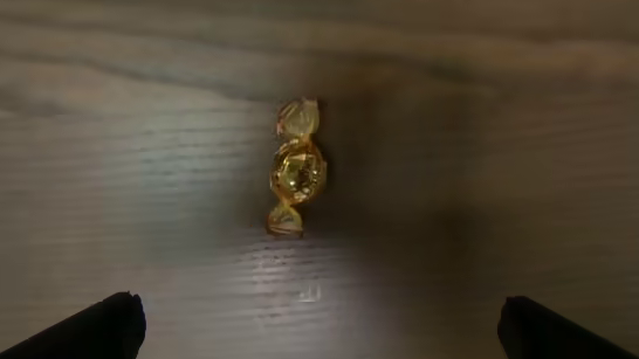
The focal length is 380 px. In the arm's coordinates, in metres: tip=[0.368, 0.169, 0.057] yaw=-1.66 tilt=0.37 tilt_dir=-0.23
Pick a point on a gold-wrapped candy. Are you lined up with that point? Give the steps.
Gold-wrapped candy: pixel (296, 174)
Where the gripper would land: (318, 226)
Offset right in the picture ≈ -0.010 m
Offset up in the picture ≈ 0.025 m
Picture right, in the arm's axes = (cos(yaw), sin(yaw)) = (cos(-1.66), sin(-1.66)) = (-0.089, -0.996)
Picture up, in the arm's axes = (-sin(yaw), cos(yaw)) = (0.996, -0.089)
Move = offset right × picture right + offset up × picture up = -0.010 × (-0.089, -0.996) + 0.025 × (0.996, -0.089) = (0.026, 0.008) m
Goal = tip + move = (0.368, 0.169) + (0.026, 0.008) = (0.394, 0.177) m
Length of the move = √(0.026² + 0.008²) = 0.027 m
Lined up (within 0.02 m)? 0.027 ≥ 0.02, so no
